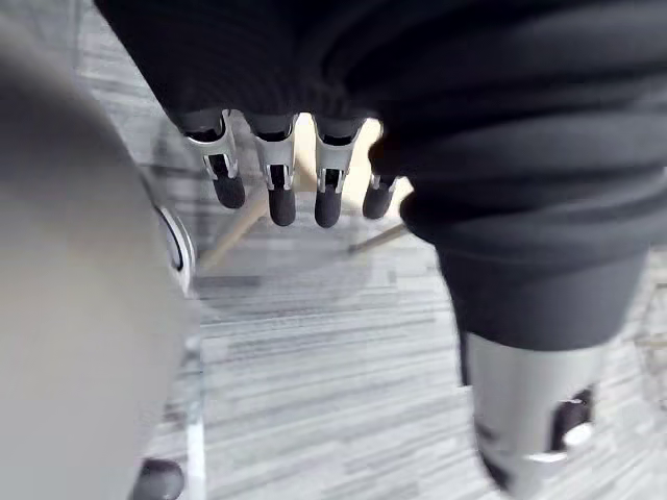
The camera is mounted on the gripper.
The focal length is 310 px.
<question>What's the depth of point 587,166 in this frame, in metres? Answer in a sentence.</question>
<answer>The camera is separated from point 587,166 by 0.059 m.</answer>
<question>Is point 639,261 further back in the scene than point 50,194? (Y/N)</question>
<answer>N</answer>
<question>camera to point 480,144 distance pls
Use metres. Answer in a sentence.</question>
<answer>The z-distance from the camera to point 480,144 is 0.061 m.</answer>
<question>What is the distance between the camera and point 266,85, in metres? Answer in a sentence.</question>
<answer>In camera coordinates, point 266,85 has a depth of 0.074 m.</answer>
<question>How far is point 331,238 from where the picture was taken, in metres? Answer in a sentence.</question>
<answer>The distance between the camera and point 331,238 comes out to 0.721 m.</answer>
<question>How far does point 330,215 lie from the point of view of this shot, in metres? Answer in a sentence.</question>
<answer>Along the camera's viewing axis, point 330,215 is 0.164 m out.</answer>
